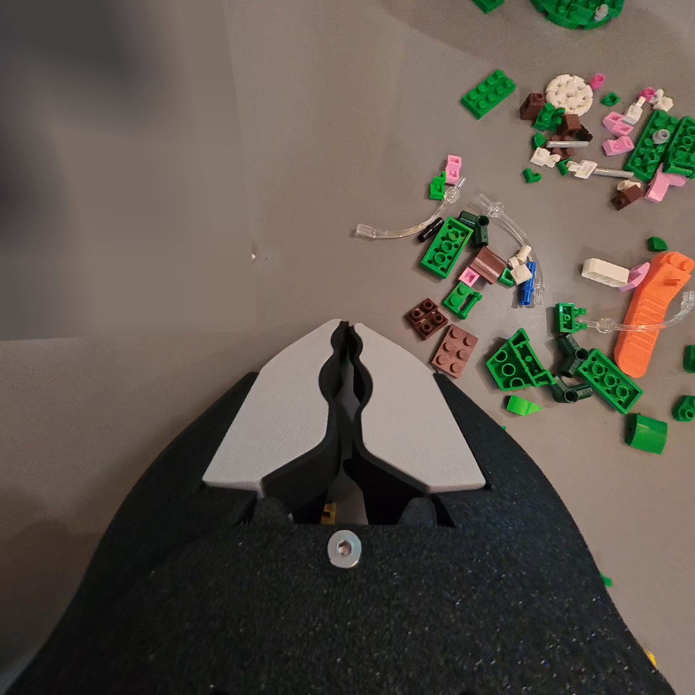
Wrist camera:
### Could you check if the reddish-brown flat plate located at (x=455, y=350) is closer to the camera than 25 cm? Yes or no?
yes

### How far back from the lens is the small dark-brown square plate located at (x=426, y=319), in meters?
0.153 m

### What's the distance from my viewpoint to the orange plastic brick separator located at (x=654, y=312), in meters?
0.156 m

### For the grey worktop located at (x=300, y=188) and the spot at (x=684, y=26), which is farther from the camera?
the spot at (x=684, y=26)

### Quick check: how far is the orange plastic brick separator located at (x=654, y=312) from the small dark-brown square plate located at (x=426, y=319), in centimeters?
12.3 cm

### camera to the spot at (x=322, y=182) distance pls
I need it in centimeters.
16.4 cm

